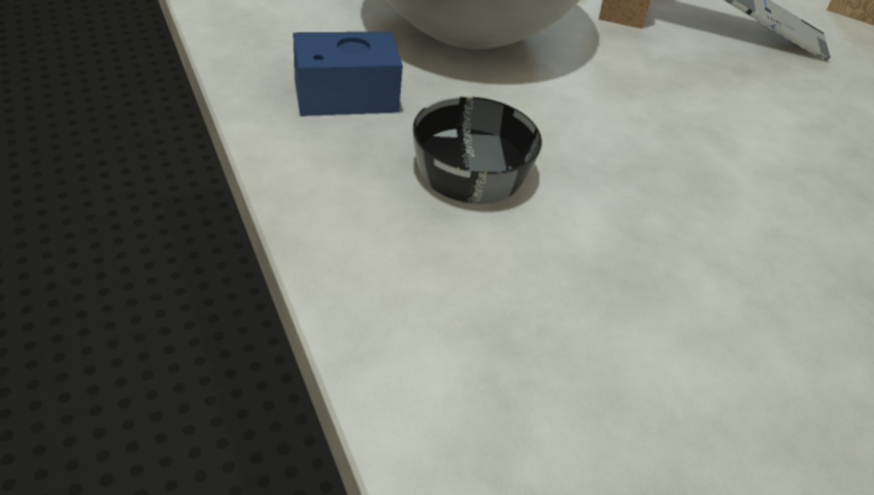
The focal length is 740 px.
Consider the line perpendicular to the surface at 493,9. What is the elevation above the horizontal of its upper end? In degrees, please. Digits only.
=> 18
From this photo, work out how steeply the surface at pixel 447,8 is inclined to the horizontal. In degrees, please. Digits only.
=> 71
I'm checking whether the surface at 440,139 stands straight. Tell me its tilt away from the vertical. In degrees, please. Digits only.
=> 89
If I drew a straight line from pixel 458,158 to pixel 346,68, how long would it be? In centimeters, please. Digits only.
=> 8.4
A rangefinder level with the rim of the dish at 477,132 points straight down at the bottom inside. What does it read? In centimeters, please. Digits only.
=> 1.9
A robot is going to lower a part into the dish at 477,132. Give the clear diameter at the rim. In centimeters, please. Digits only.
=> 6.9
